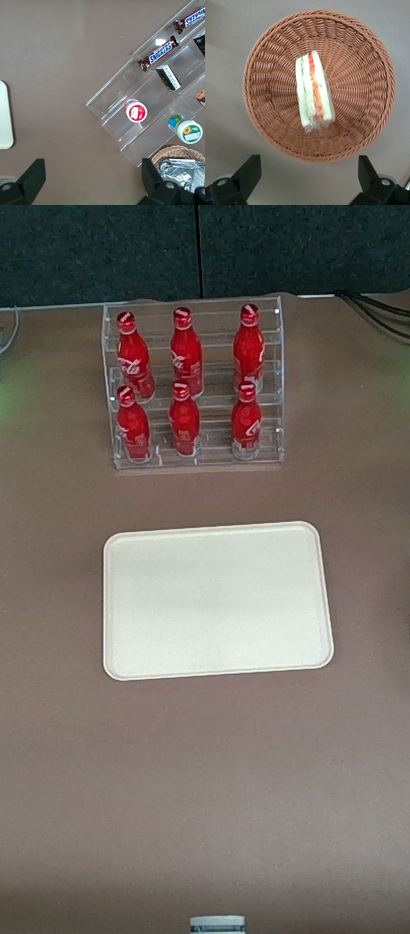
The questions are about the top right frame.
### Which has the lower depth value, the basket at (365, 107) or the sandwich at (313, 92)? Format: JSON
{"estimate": "sandwich"}

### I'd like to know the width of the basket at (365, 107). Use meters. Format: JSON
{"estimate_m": 0.290}

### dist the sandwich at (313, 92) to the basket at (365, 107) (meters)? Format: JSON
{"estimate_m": 0.143}

